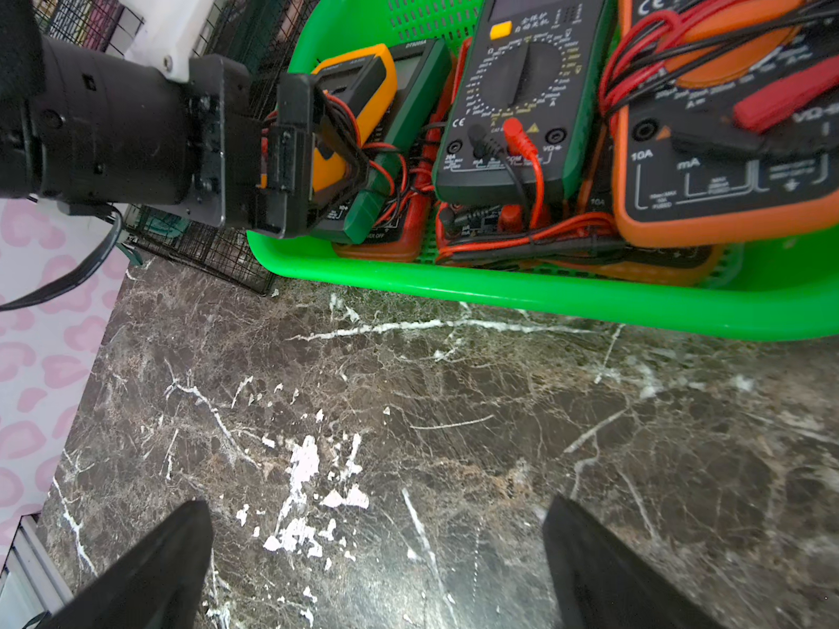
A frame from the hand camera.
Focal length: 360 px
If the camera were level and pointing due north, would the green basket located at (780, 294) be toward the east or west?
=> east
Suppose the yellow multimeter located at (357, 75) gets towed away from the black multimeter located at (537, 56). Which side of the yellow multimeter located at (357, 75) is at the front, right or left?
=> left
